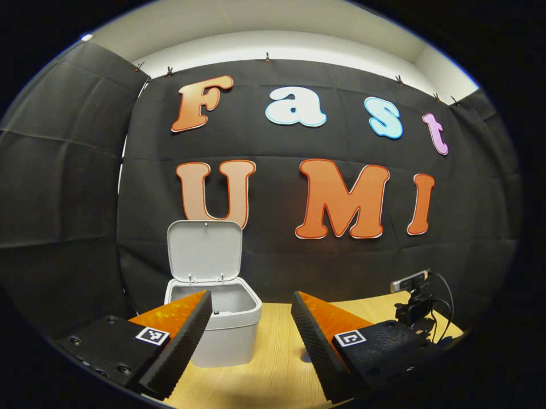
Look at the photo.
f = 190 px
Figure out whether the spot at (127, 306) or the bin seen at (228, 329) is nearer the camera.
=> bin seen at (228, 329)
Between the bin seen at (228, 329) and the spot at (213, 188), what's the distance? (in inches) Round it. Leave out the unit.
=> 23
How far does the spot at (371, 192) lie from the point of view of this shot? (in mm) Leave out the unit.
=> 656
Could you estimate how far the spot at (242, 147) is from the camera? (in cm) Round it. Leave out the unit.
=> 70
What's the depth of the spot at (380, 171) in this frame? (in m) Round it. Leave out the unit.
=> 0.65
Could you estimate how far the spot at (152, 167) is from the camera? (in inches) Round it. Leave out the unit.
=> 28
